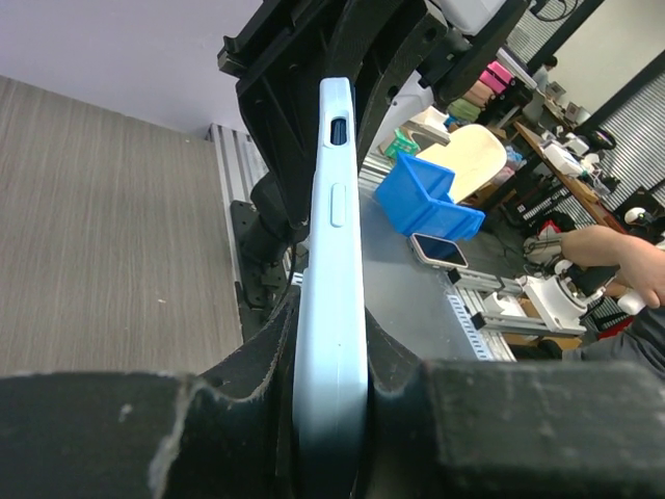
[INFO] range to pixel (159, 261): 20.1 in
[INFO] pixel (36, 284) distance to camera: 16.2 in
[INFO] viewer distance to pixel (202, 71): 26.8 in
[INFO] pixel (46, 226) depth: 18.0 in
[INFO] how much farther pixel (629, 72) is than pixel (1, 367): 141.3 in
